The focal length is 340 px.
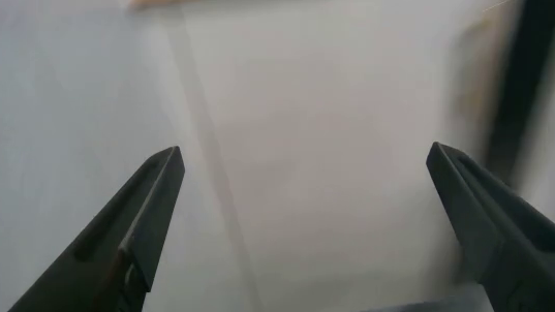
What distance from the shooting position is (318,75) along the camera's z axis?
1.459 ft

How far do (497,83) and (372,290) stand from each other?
46.2cm

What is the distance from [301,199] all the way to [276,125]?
14.2cm

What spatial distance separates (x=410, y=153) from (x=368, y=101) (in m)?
0.12

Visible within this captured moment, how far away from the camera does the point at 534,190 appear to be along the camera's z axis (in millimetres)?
587

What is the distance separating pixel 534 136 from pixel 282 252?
0.46m

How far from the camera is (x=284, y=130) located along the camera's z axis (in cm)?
48.4

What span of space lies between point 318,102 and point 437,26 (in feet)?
0.57

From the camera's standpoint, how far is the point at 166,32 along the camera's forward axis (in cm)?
40.5

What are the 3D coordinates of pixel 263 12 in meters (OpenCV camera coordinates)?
(-0.017, -0.166, 0.400)

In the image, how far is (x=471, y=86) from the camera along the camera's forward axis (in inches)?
18.38

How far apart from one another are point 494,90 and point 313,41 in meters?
0.27

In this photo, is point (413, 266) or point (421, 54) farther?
point (413, 266)

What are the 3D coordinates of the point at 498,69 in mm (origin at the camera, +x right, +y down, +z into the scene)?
(301, -117, 458)

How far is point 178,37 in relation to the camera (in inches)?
16.13

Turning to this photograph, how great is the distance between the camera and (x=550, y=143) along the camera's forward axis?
534mm

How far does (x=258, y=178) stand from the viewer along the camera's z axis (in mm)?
526

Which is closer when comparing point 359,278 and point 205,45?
point 205,45

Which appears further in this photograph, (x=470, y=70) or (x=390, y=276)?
(x=390, y=276)

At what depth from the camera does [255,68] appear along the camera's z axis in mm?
435

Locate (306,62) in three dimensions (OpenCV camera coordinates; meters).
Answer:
(0.037, -0.118, 0.434)
